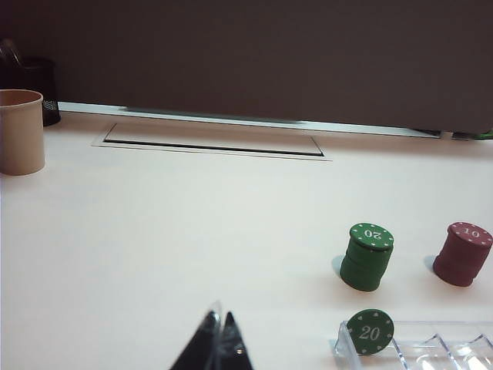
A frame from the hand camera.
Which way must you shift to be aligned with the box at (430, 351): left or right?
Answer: right
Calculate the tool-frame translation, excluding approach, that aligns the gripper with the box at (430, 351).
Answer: right: 0.152 m and down: 0.174 m
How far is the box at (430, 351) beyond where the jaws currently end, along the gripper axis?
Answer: 0.120 m
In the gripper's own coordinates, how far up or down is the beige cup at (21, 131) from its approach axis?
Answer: down: 0.067 m
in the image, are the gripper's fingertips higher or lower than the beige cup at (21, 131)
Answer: lower
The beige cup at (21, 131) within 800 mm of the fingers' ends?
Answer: yes
